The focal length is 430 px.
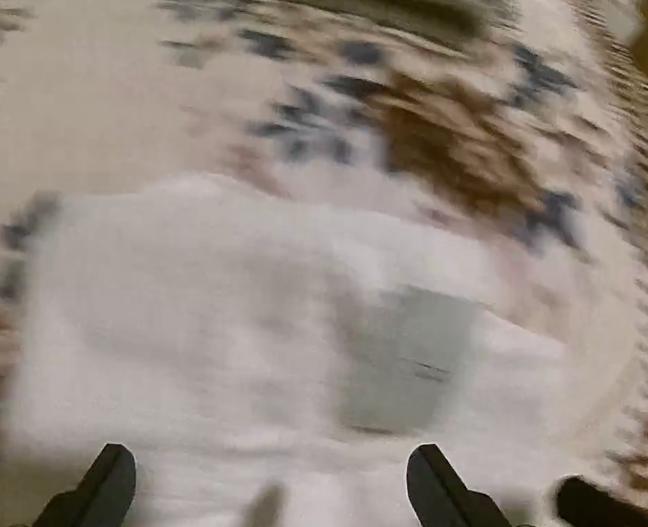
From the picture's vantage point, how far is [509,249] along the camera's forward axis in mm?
287

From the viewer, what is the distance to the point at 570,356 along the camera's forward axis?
0.894ft

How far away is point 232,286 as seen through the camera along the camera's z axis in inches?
9.16

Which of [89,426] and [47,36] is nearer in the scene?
[89,426]

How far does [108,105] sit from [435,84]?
261 millimetres

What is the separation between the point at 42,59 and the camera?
0.264m

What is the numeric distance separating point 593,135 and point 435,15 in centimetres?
21.4

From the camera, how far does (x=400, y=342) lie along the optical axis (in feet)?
0.807

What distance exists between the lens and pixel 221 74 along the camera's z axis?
288 mm

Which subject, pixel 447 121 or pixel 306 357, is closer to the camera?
pixel 306 357

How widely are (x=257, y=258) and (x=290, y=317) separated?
3.8 centimetres

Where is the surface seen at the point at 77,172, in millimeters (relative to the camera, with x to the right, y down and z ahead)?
(-151, -63, 231)

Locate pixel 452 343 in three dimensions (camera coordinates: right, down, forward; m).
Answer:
(0.080, 0.047, 0.253)

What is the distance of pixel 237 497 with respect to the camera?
0.643 feet

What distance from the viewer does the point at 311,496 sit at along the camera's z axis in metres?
0.206

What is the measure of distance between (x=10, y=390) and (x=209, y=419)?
4.60 inches

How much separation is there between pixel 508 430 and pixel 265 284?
182 millimetres

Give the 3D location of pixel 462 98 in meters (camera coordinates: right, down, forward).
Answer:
(0.124, -0.147, 0.343)

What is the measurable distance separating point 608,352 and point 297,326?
0.253 meters

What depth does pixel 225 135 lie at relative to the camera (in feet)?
0.872
